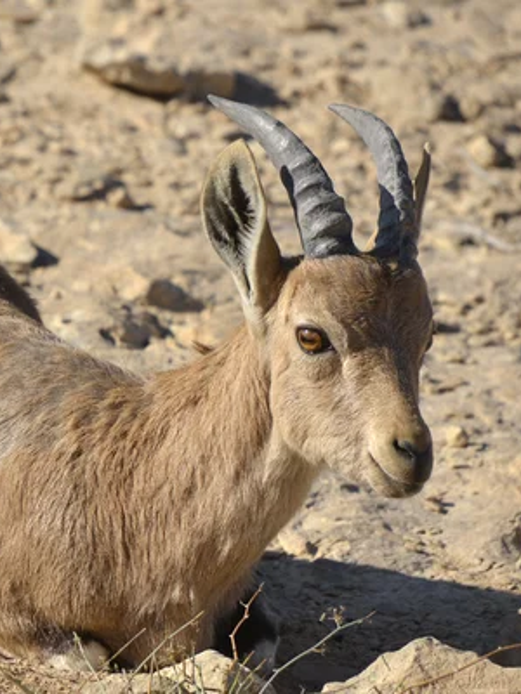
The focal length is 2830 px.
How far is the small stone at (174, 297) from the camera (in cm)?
1906.2
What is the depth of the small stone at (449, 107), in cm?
2564.1
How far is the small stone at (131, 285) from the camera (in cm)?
1918.7
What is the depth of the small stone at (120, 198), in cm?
2168.7
